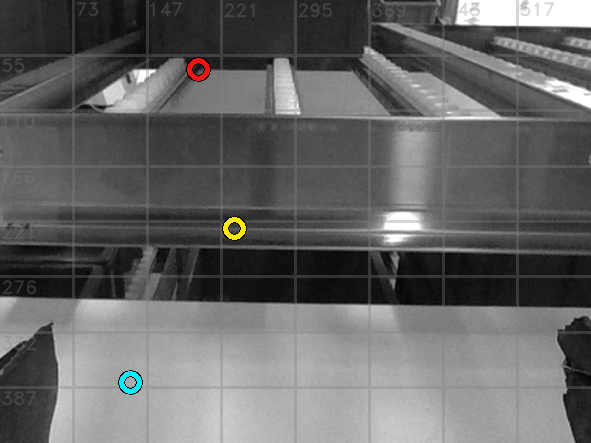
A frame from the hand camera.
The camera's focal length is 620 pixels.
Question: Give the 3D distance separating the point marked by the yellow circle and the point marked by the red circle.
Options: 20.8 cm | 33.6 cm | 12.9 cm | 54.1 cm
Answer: 54.1 cm

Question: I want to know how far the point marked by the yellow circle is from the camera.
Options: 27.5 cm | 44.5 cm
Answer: 44.5 cm

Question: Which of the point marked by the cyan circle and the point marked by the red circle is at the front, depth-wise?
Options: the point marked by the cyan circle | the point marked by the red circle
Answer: the point marked by the cyan circle

